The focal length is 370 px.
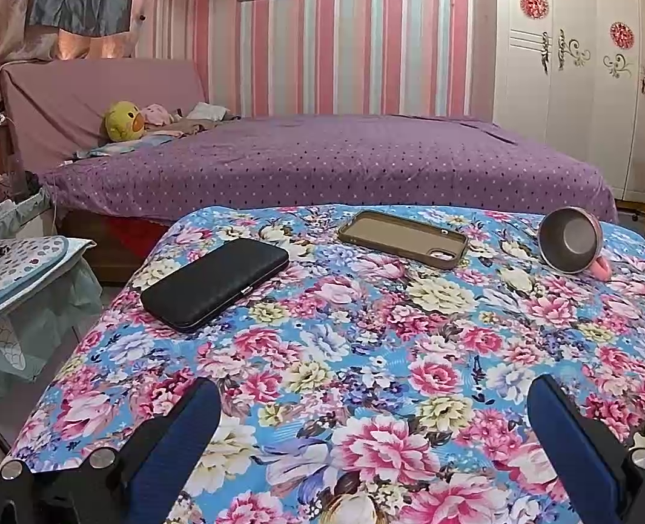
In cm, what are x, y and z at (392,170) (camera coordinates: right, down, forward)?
(19.3, -25.9, 101.7)

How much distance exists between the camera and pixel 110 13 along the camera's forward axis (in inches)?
54.81

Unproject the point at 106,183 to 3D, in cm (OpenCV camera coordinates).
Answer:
(-75.2, -27.2, 112.1)

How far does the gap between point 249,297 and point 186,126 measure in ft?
6.347

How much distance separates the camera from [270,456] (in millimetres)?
189

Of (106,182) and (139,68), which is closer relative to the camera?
(106,182)

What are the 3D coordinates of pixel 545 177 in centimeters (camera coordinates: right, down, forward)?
(65.6, -26.1, 95.3)

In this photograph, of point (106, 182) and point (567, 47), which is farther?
point (567, 47)

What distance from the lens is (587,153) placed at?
206.5 centimetres

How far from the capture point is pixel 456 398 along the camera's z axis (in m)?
0.222

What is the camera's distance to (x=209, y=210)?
1.798 ft

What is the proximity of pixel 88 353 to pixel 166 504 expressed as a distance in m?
0.266

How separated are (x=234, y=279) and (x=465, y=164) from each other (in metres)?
0.867

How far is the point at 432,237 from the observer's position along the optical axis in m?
0.438

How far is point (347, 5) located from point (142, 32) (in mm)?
1519

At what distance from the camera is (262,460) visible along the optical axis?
7.24 inches

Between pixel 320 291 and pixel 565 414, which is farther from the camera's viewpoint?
pixel 320 291

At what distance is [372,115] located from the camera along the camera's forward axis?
102.44 inches

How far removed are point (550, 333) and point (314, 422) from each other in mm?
211

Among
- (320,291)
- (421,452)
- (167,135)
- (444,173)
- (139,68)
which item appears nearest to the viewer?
(421,452)

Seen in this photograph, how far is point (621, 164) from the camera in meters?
2.035

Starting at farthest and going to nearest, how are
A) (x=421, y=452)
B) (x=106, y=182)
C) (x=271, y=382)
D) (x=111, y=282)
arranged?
1. (x=111, y=282)
2. (x=106, y=182)
3. (x=271, y=382)
4. (x=421, y=452)

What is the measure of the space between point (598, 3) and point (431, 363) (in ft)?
9.571
